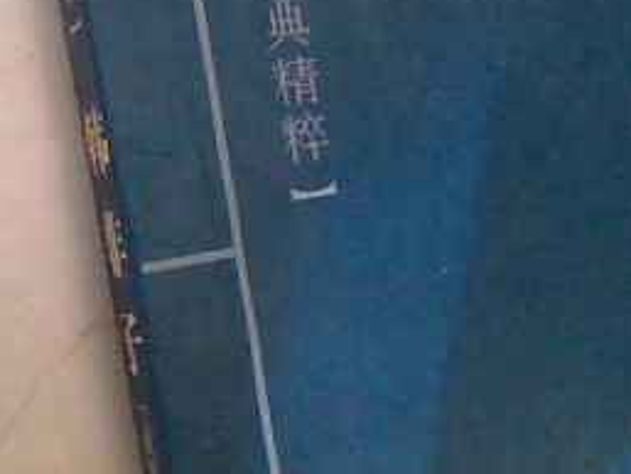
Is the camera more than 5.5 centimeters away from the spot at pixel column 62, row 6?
yes
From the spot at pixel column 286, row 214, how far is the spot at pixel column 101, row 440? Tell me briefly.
My estimate is 2.7 centimeters.
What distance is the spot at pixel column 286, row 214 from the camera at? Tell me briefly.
The camera is 8.7 centimeters from the spot at pixel column 286, row 214.
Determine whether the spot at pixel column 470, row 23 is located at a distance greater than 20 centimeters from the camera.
no
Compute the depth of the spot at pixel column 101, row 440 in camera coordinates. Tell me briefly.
It's 8.8 centimeters away.
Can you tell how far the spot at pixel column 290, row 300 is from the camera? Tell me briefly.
Around 8.7 centimeters.
